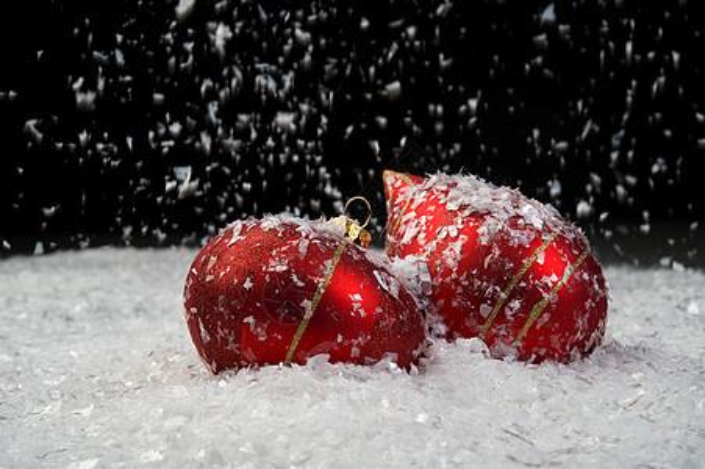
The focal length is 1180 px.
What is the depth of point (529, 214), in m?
0.378
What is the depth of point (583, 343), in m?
0.376
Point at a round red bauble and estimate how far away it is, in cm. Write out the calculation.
Location: (297, 299)
Edge pixels: (188, 283), (419, 315)
Size in the image = √((419 - 188)² + (315 - 283)²) = 233 px
True size ≈ 7.0 cm
Distance = focal length · true size / size in the image = 1180 · 7.0 / 233 = 35.5 cm
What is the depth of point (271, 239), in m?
0.361
